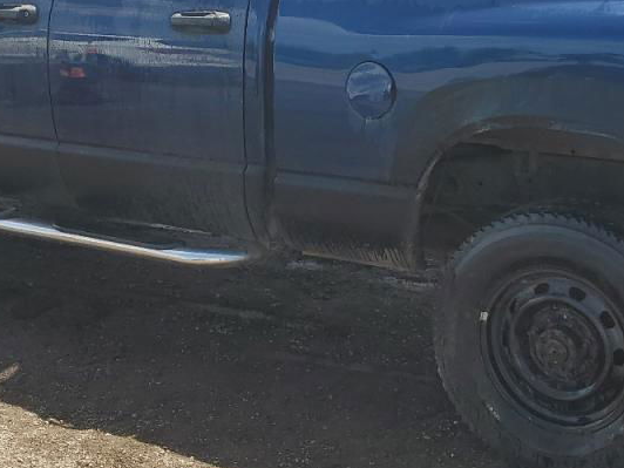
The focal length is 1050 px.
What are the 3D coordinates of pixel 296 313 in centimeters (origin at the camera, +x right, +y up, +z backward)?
(-7, -36, -481)

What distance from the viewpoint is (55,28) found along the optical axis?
4.20 m

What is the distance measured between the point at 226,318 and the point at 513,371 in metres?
1.71

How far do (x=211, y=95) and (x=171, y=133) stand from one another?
251 millimetres

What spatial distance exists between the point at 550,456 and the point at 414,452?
0.49 meters

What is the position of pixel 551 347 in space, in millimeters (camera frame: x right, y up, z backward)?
(758, -358, -3294)

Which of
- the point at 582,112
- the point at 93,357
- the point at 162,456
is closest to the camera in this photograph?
the point at 582,112

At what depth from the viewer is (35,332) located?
469 centimetres

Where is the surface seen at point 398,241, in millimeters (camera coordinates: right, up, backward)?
(297, -23, -3590)

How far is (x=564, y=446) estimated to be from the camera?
331cm

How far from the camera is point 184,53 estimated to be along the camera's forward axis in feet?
12.6

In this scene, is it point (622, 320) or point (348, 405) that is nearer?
point (622, 320)

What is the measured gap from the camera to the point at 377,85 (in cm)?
343

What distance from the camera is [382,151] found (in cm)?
348

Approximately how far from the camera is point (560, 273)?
3.22m

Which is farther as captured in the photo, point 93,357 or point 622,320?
point 93,357

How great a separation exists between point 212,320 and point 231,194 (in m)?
1.03

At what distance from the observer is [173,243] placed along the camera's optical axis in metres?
4.23

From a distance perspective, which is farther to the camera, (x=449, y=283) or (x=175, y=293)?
(x=175, y=293)

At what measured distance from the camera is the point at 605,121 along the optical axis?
9.91 feet

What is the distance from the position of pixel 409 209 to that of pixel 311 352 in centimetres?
110

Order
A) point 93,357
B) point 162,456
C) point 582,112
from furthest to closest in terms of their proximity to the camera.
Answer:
point 93,357
point 162,456
point 582,112

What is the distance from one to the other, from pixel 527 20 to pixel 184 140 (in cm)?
142
